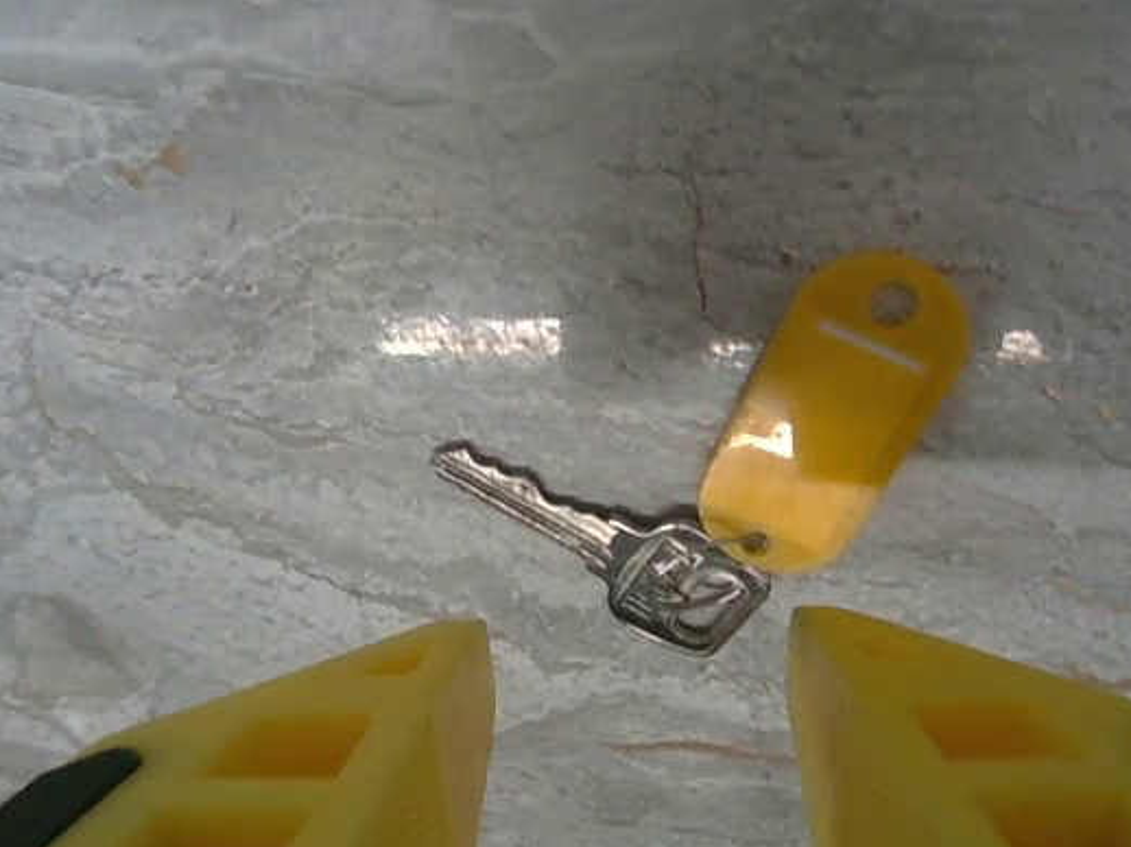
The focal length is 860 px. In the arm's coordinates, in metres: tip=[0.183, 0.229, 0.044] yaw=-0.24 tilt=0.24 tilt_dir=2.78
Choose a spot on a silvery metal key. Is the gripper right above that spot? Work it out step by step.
Silvery metal key: at (673, 581)
Going straight down, the gripper lands at: (686, 499)
Error right in the picture ≈ -0.003 m
Error up in the picture ≈ -0.017 m
Picture right, in the arm's axes = (cos(yaw), sin(yaw)) = (cos(-0.24), sin(-0.24)) = (0.971, -0.238)
Picture up, in the arm's axes = (-sin(yaw), cos(yaw)) = (0.238, 0.971)
Move = error right × picture right + error up × picture up = -0.003 × (0.971, -0.238) + (-0.017) × (0.238, 0.971) = (-0.007, -0.016) m
Target = tip + move = (0.183, 0.229) + (-0.007, -0.016) = (0.176, 0.213) m
Length of the move = √((-0.007)² + (-0.016)²) = 0.017 m
Lined up (within 0.02 m)? 0.017 < 0.02, so yes
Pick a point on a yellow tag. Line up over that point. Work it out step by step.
Yellow tag: at (867, 352)
Going straight down, the gripper lands at: (686, 499)
Error right in the picture ≈ 0.022 m
Error up in the picture ≈ 0.025 m
Picture right, in the arm's axes = (cos(yaw), sin(yaw)) = (cos(-0.24), sin(-0.24)) = (0.971, -0.238)
Picture up, in the arm's axes = (-sin(yaw), cos(yaw)) = (0.238, 0.971)
Move = error right × picture right + error up × picture up = 0.022 × (0.971, -0.238) + 0.025 × (0.238, 0.971) = (0.027, 0.019) m
Target = tip + move = (0.183, 0.229) + (0.027, 0.019) = (0.210, 0.248) m
Length of the move = √(0.027² + 0.019²) = 0.033 m
Lined up before the move (within 0.02 m)? 0.033 ≥ 0.02, so no
